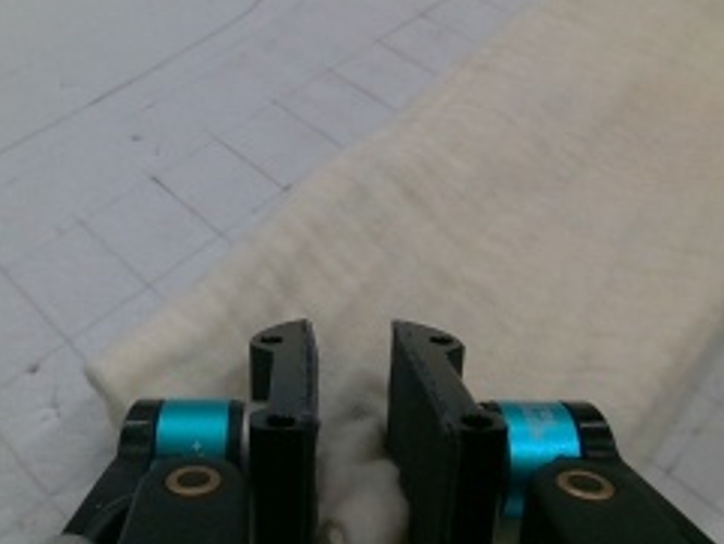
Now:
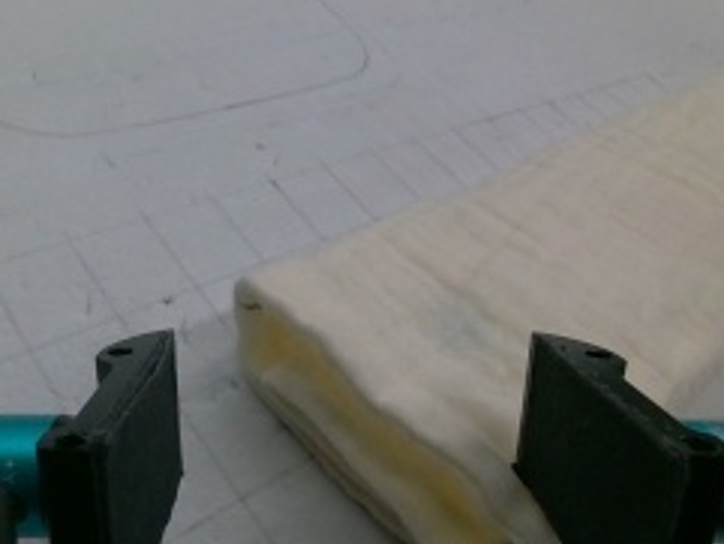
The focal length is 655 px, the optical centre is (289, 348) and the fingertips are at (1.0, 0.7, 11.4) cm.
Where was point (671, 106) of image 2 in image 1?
out of view
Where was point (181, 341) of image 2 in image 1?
[52, 414]
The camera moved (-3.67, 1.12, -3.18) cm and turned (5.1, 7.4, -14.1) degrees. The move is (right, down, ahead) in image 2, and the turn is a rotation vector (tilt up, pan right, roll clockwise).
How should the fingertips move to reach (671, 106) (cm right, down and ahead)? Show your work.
In image 1: out of view, so can't triangulate
Estimated depth ≈ 22.4 cm
Right of the camera ≈ 13.2 cm
Down from the camera ≈ -8.4 cm
From the fingertips = (right, down, depth) − fingertips = (13.2, -8.4, 22.4) − (1.0, 0.7, 11.4) = (12.2, -9.1, 11.0) cm
Between the fingers? no
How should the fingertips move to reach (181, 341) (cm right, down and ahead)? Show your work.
In image 1: (52, 414)
Lens distortion: small
With the camera's turn undone = (52, 414) rotated by (-5.1, -7.4, 14.1) degrees = (-68, 404)
Shift in x = -68 − 181 = -249 px
Pixels from centre = -68 − 289 = -357 px
Depth = (focal length × move right − pixels from centre × move ahead) / shift = (655 × (-3.67) − (-357) × (-3.18)) / (-249) = (-2403.85 − 1135.26) / (-249) = -3539.11 / (-249) = 14.2 cm
Right of the camera = (x − centre x) × depth / focal length = (181 − 289) × 14.2 / 655 = -2.3 cm
Down from the camera = (y − centre y) × depth / focal length = (341 − 348) × 14.2 / 655 = -0.2 cm
From the fingertips = (right, down, depth) − fingertips = (-2.3, -0.2, 14.2) − (1.0, 0.7, 11.4) = (-3.3, -0.9, 2.8) cm
Between the fingers? no
